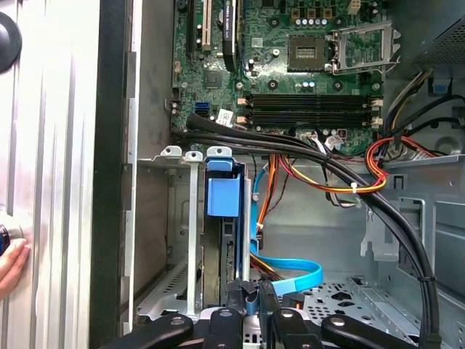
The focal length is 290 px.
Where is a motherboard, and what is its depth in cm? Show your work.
Position in the image: (262, 65)
Edge pixels: (173, 68), (382, 78)
Apparent size = sqrt((382 - 173)^2 + (78 - 68)^2) = 209 px
Real size ≈ 24.8 cm
Depth = focal length * real size / apparent size = 290 * 24.8 / 209 = 34.4 cm
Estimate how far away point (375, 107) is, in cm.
32.2
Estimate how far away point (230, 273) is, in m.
0.207
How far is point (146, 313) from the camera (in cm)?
20.5
